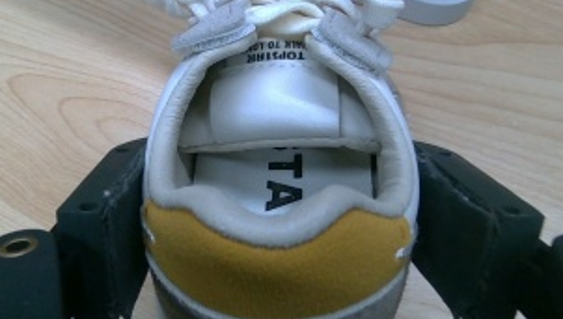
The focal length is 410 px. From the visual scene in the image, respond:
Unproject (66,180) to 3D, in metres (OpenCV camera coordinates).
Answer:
(-0.085, 0.008, 0.153)

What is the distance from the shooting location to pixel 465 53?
0.618ft

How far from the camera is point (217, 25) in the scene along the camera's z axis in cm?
8.2

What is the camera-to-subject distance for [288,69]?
0.085 m

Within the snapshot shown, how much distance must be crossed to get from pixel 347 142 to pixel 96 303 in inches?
2.21

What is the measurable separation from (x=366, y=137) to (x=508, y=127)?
11.5 centimetres

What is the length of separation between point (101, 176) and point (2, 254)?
2.2cm

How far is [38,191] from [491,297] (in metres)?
0.152

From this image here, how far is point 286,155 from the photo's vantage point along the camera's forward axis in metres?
0.088

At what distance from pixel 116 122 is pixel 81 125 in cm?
1.5

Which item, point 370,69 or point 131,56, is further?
point 131,56

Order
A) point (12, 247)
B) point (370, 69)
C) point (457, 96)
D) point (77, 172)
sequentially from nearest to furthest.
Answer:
point (12, 247), point (370, 69), point (77, 172), point (457, 96)

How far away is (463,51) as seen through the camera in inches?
7.42

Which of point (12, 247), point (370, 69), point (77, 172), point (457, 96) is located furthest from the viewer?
point (457, 96)

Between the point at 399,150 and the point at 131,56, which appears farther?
the point at 131,56

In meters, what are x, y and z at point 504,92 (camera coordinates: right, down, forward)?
(0.094, -0.029, 0.179)

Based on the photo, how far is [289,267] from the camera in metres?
0.065

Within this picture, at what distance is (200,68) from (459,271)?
63mm

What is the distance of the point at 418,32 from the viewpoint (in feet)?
0.632

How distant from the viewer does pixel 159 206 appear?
73mm

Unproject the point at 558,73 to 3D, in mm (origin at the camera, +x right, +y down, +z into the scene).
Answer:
(119, -37, 185)

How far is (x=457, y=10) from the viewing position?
18.9 cm

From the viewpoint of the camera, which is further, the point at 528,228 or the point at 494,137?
the point at 494,137
